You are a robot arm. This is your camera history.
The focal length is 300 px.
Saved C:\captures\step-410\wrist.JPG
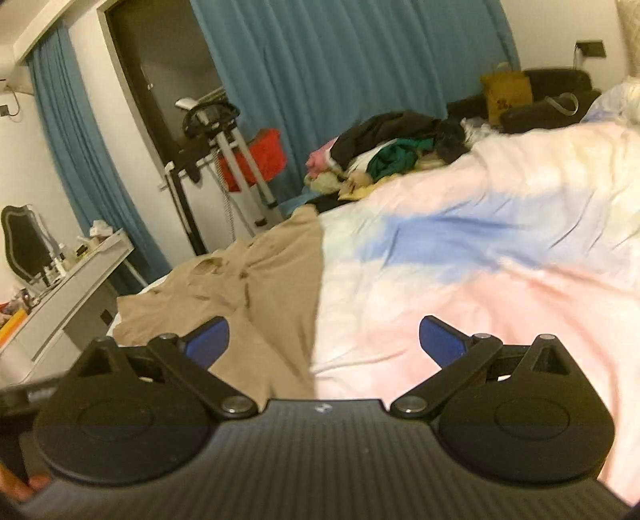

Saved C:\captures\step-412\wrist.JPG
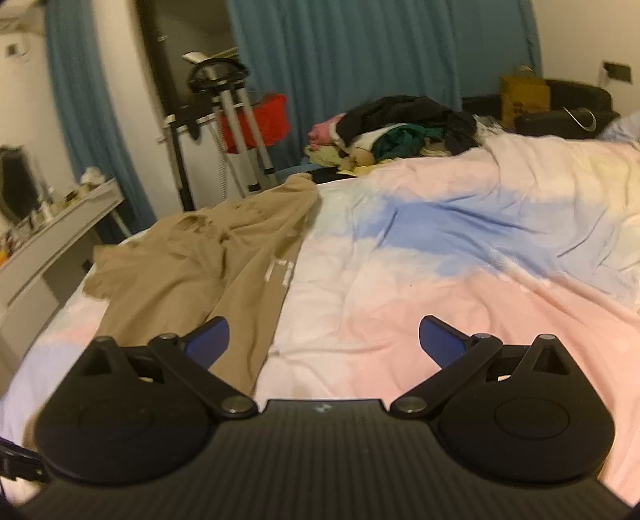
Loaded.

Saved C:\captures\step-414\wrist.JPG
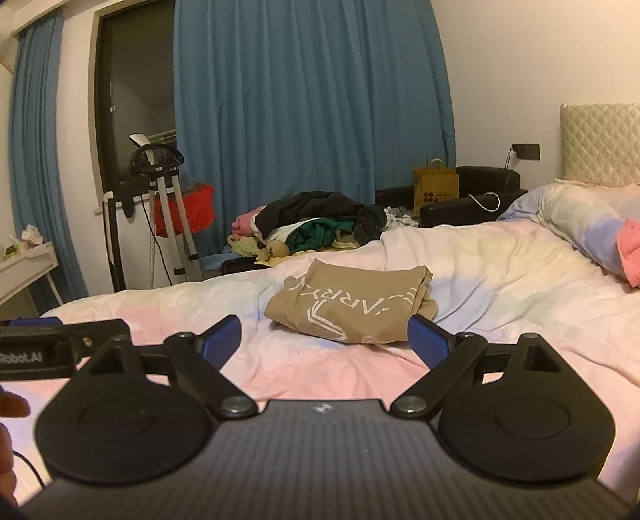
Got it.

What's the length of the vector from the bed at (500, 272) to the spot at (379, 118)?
1468 millimetres
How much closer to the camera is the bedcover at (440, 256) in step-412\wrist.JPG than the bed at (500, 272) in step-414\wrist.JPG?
188 millimetres
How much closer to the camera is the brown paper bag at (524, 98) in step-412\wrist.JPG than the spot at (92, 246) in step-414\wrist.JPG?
433 millimetres
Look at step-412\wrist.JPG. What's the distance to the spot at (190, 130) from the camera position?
1515 millimetres
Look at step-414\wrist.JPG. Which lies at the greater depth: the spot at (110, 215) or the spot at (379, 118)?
the spot at (379, 118)
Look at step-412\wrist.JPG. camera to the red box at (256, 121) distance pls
1121 millimetres
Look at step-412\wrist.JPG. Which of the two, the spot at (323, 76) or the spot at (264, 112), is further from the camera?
the spot at (323, 76)
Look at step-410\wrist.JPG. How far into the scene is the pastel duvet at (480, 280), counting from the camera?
317 millimetres
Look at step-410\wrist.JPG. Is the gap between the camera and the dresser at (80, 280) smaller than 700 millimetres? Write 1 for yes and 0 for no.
0
